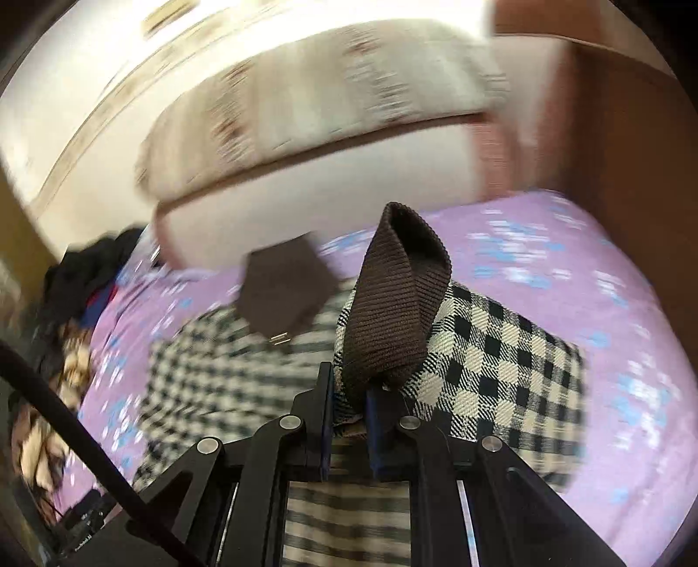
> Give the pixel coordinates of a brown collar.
x=284, y=292
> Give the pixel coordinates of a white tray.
This photo doesn't show any white tray.
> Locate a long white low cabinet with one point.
I don't see a long white low cabinet.
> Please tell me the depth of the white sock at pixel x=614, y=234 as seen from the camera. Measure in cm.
I can't answer that: there isn't a white sock in the photo.
